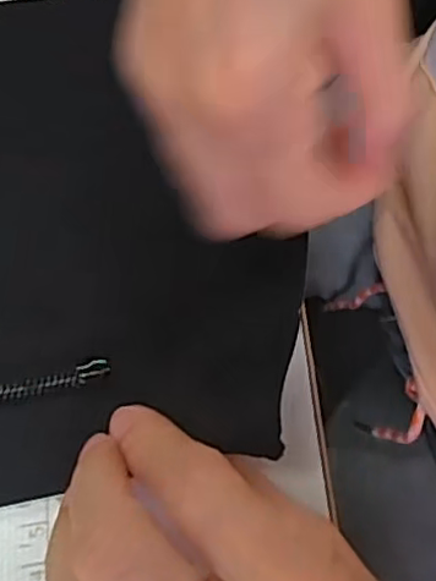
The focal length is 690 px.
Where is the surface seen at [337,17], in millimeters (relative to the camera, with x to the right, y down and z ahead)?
(27, -63, 148)

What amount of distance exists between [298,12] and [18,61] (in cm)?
13.0

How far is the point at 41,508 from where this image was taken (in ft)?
0.728

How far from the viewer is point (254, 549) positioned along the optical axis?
6.50 inches

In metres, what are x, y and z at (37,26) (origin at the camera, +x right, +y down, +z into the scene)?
(-0.065, -0.095, 0.240)

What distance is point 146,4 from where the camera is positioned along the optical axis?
15.5 cm

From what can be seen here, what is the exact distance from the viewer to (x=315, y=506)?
0.218 meters

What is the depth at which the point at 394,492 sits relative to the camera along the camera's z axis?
1.397 ft

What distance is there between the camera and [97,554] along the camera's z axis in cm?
17.0

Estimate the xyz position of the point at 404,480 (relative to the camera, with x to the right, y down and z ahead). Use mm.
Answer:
(110, 106, 423)

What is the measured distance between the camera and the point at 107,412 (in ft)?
0.720

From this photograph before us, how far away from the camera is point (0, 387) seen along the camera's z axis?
22.2 cm

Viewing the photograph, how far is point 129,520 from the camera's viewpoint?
0.176m

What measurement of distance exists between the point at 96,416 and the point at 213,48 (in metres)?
0.123
